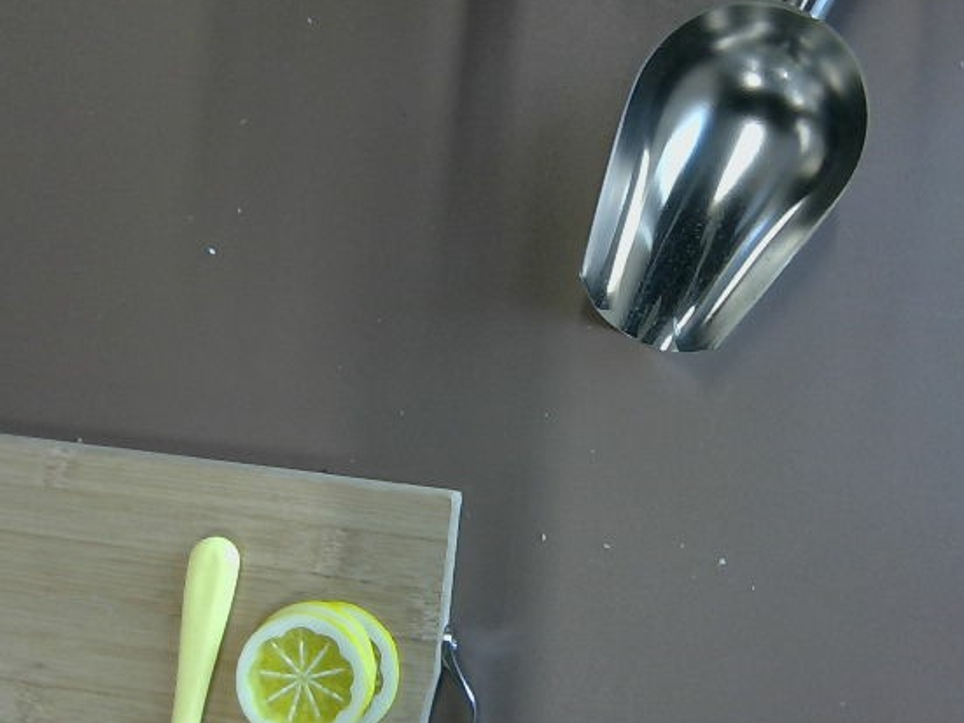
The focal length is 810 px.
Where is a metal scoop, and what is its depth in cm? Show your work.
Position in the image: (737, 151)
Edge pixels: (637, 78), (845, 182)
Apparent size = √((845 − 637)² + (182 − 78)²) = 233 px
True size ≈ 9.5 cm
Distance from the camera = focal length × true size / apparent size = 810 × 9.5 / 233 = 33.0 cm
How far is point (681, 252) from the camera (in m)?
0.349
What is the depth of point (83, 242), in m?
0.392
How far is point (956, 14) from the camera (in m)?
0.365
